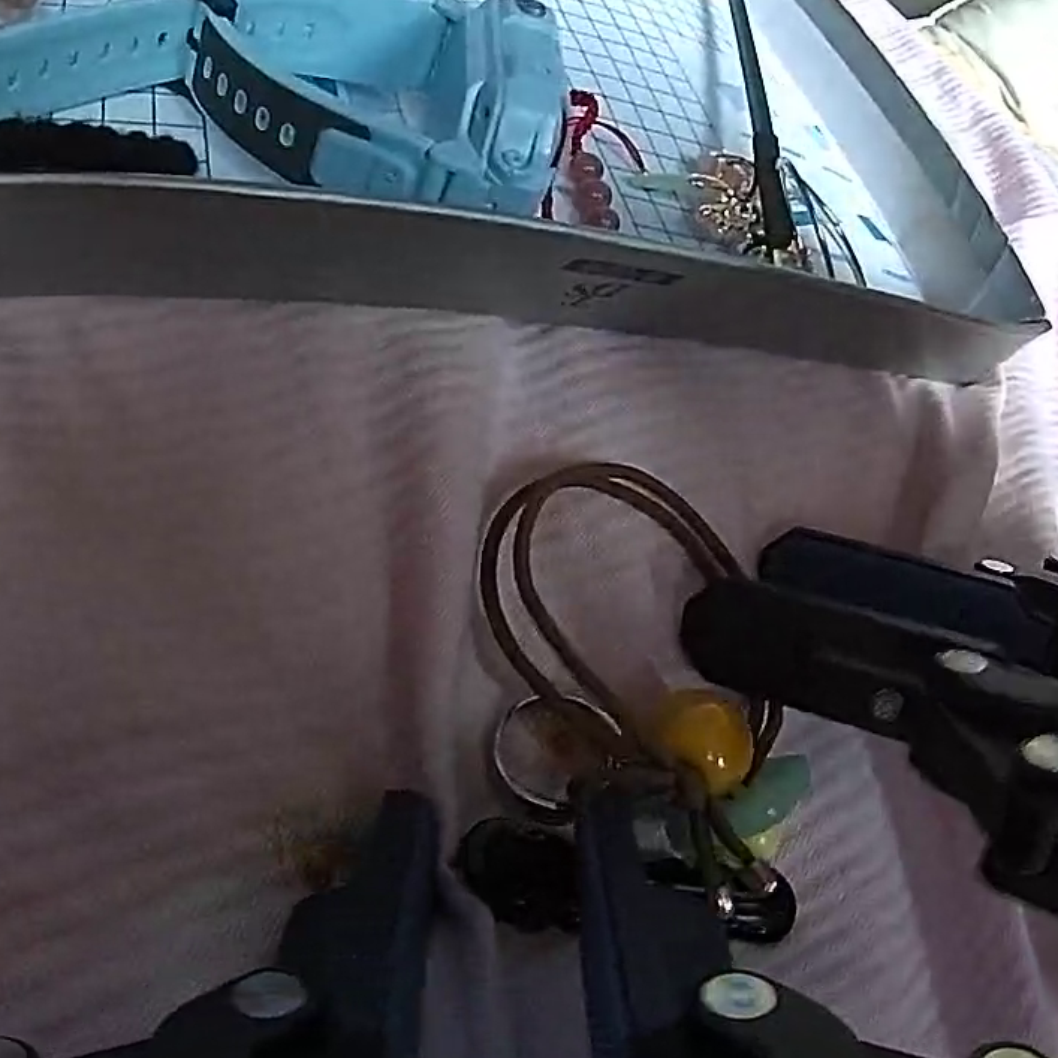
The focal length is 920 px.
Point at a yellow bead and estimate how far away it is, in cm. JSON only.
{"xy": [701, 726], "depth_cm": 12.6}
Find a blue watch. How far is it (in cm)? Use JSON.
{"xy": [261, 57], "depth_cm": 14.1}
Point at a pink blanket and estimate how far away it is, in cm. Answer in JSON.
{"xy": [3, 638], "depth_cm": 9.6}
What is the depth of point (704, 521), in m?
0.160
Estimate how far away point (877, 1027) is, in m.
0.122
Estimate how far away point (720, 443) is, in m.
0.171
